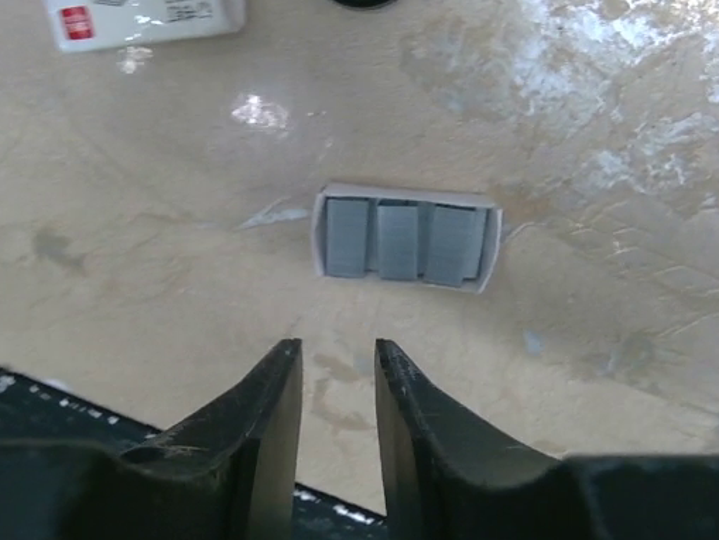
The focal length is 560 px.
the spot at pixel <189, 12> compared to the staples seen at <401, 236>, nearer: the spot at pixel <189, 12>
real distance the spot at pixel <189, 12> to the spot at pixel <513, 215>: 115 mm
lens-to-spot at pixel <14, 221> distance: 209 mm
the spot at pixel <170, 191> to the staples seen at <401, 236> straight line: 84 mm
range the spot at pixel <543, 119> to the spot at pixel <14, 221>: 194 mm
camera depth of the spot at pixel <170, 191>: 195 mm
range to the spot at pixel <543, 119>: 170 mm
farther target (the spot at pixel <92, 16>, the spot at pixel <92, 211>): the spot at pixel <92, 211>
